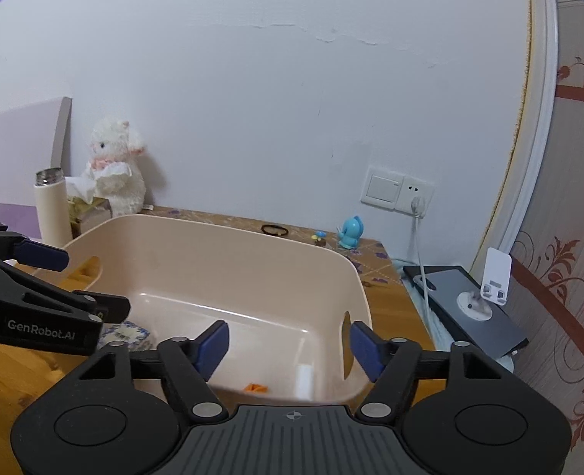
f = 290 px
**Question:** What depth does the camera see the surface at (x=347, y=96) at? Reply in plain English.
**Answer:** The depth is 57.5 centimetres.

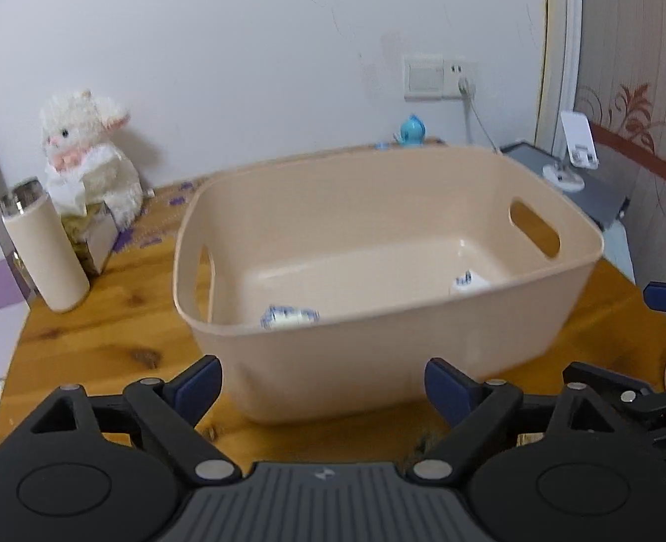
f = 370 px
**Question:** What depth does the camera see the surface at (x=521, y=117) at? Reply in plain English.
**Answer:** The depth is 79.4 centimetres.

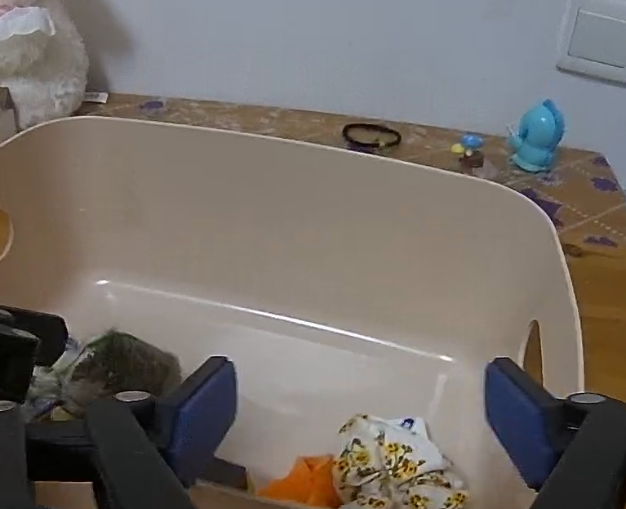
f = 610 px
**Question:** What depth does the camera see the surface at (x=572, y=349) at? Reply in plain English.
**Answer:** The depth is 21.2 centimetres.

